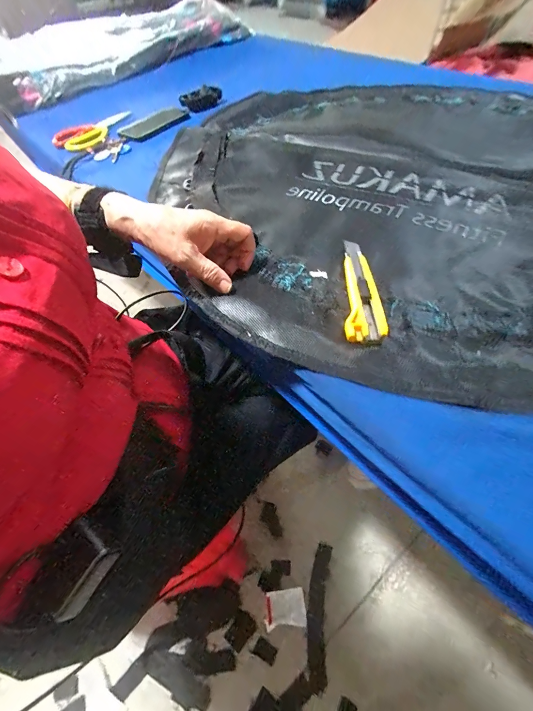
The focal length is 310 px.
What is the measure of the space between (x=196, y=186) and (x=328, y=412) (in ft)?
1.376

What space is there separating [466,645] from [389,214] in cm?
94.4

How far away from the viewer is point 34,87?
795 mm

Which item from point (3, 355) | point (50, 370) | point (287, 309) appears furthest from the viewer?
point (287, 309)

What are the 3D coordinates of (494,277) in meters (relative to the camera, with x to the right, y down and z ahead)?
(0.273, -0.093, 0.372)

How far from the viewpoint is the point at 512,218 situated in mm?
425

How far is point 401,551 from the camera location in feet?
2.705

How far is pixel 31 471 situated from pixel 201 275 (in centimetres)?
24.4

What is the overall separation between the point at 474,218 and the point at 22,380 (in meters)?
0.558

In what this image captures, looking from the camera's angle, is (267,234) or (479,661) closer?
(267,234)

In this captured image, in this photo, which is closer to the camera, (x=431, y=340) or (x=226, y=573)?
(x=431, y=340)

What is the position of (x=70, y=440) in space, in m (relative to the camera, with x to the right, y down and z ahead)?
(-0.173, 0.074, 0.273)

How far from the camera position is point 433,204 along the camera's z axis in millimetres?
440

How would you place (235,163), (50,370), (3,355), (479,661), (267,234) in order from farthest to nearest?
(479,661) → (235,163) → (267,234) → (50,370) → (3,355)

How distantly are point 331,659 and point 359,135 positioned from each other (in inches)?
43.73

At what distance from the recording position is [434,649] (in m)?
0.712

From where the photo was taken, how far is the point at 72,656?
0.279 m

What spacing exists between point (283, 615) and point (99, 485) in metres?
0.723

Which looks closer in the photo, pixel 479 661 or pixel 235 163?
pixel 235 163

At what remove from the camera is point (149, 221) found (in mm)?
333

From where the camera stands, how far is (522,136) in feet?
1.943

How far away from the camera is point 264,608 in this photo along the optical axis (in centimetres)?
76.7

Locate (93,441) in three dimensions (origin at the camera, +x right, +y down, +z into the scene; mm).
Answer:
(-157, 78, 282)
